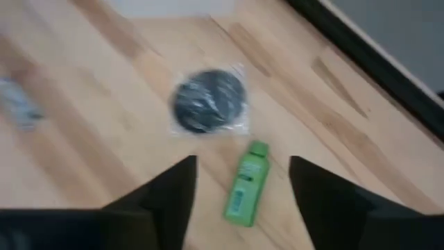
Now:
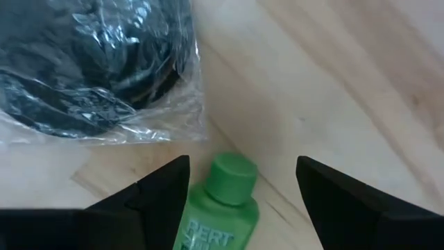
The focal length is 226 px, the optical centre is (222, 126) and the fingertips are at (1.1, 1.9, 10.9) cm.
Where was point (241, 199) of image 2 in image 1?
[263, 153]
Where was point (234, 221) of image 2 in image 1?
[261, 161]
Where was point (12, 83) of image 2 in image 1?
[183, 117]
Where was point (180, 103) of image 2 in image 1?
[238, 122]
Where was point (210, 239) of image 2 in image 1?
[252, 169]
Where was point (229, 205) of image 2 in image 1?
[259, 155]
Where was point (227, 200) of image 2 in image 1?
[258, 153]
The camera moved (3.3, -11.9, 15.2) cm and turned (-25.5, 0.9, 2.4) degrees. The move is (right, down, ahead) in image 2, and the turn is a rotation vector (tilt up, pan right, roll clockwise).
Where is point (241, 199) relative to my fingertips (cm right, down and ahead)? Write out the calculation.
In image 1: (263, 153)
Lens distortion: small
With the camera's turn undone = (263, 153) rotated by (25.5, -0.9, -2.4) degrees = (260, 48)
Shift in y = 48 − 199 = -151 px
Pixels from centre = 48 − 126 = -78 px
Depth = (focal length × move down − pixels from centre × move ahead) ÷ shift = (226 × (-11.9) − (-78) × 15.2) ÷ (-151) = (-2689.4 − (-1185.6)) ÷ (-151) = -1503.8 ÷ (-151) = 10.0 cm
Right of the camera = (x − centre x) × depth ÷ focal length = (241 − 222) × 10.0 ÷ 226 = 0.8 cm
Down from the camera = (y − centre y) × depth ÷ focal length = (199 − 126) × 10.0 ÷ 226 = 3.2 cm
From the fingertips = (right, down, depth) − fingertips = (0.8, 3.2, 10.0) − (1.1, 1.9, 10.9) = (-0.3, 1.3, -0.9) cm
Is that point where the fingertips would close? yes
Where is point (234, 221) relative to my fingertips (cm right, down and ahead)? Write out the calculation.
In image 1: (261, 161)
Lens distortion: small
With the camera's turn undone = (261, 161) rotated by (25.5, -0.9, -2.4) degrees = (258, 57)
Shift in y = 57 − 221 = -164 px
Pixels from centre = 57 − 126 = -69 px
Depth = (focal length × move down − pixels from centre × move ahead) ÷ shift = (226 × (-11.9) − (-69) × 15.2) ÷ (-164) = (-2689.4 − (-1048.8)) ÷ (-164) = -1640.6 ÷ (-164) = 10.0 cm
Right of the camera = (x − centre x) × depth ÷ focal length = (234 − 222) × 10.0 ÷ 226 = 0.5 cm
Down from the camera = (y − centre y) × depth ÷ focal length = (221 − 126) × 10.0 ÷ 226 = 4.2 cm
From the fingertips = (right, down, depth) − fingertips = (0.5, 4.2, 10.0) − (1.1, 1.9, 10.9) = (-0.6, 2.3, -0.9) cm
Is that point where the fingertips would close? no
